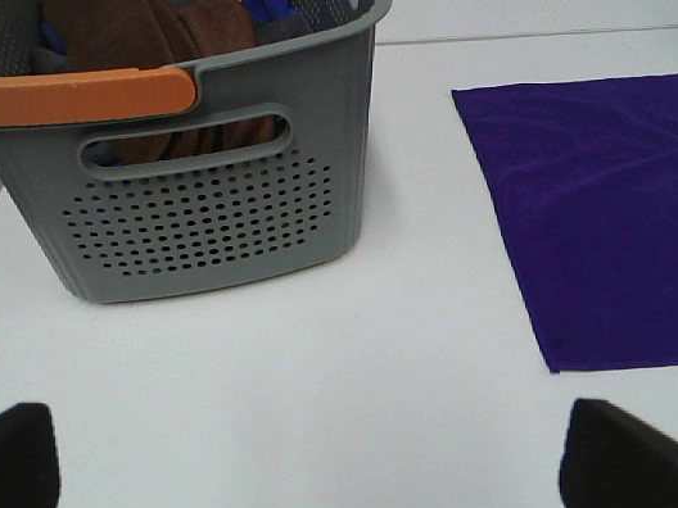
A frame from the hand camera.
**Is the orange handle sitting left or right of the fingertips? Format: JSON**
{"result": "left"}

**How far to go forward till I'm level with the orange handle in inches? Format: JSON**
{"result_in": 8.5}

